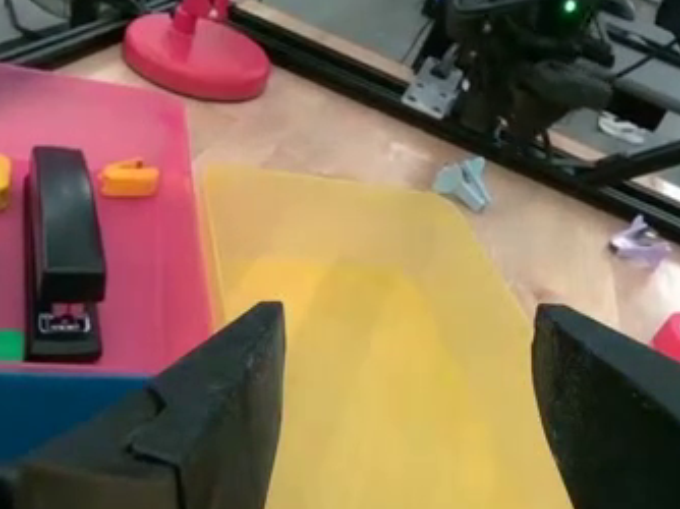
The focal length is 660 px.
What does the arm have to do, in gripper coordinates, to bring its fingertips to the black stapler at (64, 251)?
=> Left by 14.8 centimetres, down by 7.5 centimetres and forward by 20.0 centimetres
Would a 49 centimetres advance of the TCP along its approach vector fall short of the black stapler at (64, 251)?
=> No
